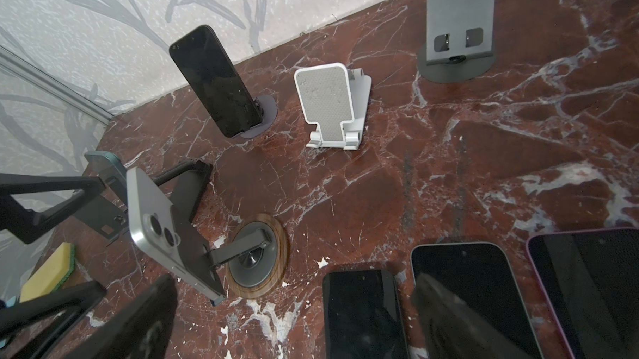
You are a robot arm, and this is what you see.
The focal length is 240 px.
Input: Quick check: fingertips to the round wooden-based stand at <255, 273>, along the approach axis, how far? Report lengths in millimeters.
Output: 128 millimeters from the fingertips.
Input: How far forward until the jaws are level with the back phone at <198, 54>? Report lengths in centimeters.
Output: I'd say 28.2 centimeters.
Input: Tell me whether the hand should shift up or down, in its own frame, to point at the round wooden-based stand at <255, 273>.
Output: Move down.
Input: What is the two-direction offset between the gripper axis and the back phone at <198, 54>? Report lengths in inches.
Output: It's 4.8 inches left and 2.0 inches up in the gripper's frame.
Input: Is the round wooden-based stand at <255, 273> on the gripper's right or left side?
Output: Left.
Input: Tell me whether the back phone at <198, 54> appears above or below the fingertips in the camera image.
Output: In the camera image, the back phone at <198, 54> is above the fingertips.
